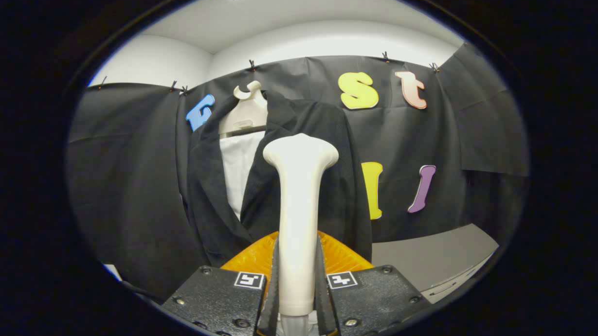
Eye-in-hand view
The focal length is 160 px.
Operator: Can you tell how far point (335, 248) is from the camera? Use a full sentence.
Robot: Relative to the camera, point (335, 248) sits at a depth of 10.0 cm.
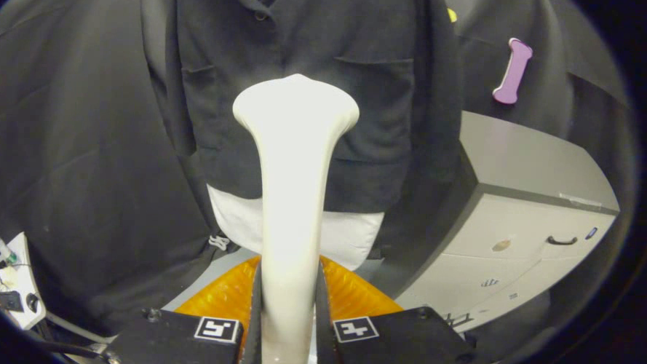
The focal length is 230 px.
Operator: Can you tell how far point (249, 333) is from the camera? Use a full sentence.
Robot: Relative to the camera, point (249, 333) sits at a depth of 6.4 cm.
